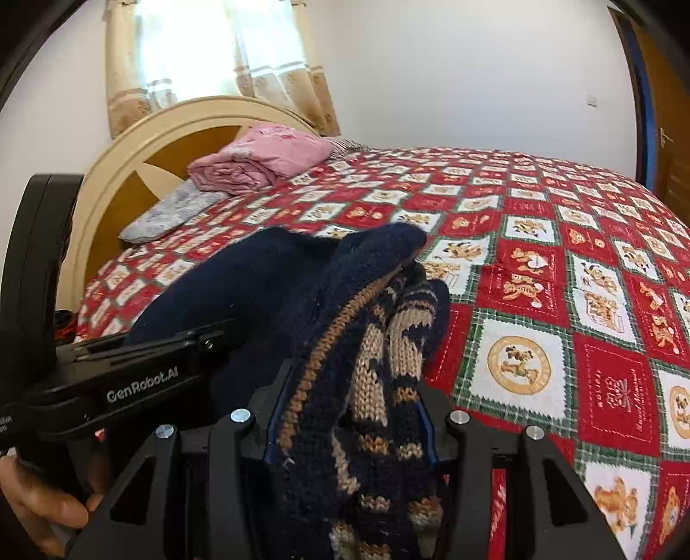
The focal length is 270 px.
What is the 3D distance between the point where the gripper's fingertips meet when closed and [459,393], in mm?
84

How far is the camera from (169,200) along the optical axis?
915 mm

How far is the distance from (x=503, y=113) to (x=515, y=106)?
4.81 inches

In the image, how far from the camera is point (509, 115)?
4.176 feet

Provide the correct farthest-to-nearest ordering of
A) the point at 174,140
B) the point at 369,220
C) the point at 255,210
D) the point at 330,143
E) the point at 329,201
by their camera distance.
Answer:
the point at 330,143
the point at 174,140
the point at 255,210
the point at 329,201
the point at 369,220

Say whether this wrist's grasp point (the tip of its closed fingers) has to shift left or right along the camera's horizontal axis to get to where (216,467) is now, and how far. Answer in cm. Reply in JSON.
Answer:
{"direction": "left", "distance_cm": 3.4}

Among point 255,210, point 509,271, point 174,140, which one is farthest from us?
point 174,140

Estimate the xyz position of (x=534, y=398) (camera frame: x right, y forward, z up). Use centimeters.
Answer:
(12.5, 13.6, -6.8)

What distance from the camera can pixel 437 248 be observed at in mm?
328

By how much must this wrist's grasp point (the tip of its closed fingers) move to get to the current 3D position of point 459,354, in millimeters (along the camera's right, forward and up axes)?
(83, 55, -7)

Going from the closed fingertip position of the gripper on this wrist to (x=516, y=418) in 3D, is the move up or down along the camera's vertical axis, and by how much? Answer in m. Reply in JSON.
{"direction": "down", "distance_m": 0.041}

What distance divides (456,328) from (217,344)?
6.99 inches

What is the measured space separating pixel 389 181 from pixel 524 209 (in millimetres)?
369

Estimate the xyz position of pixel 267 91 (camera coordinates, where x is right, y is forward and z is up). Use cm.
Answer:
(-49.0, 120.9, 125.6)

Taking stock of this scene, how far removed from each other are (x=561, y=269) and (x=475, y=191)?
12.60 inches

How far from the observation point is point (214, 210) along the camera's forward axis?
816 millimetres

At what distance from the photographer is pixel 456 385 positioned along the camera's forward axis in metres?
0.164

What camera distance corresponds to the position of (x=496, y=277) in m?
0.247

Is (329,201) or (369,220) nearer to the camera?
(369,220)

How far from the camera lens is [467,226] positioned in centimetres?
36.1

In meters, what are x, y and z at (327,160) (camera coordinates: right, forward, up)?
(-0.103, 1.227, 0.695)

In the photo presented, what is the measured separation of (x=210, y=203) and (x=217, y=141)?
444 mm

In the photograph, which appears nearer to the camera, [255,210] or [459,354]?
[459,354]

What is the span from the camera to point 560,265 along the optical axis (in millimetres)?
234

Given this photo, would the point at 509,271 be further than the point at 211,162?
No

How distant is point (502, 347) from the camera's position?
177mm

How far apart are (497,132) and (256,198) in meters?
1.708
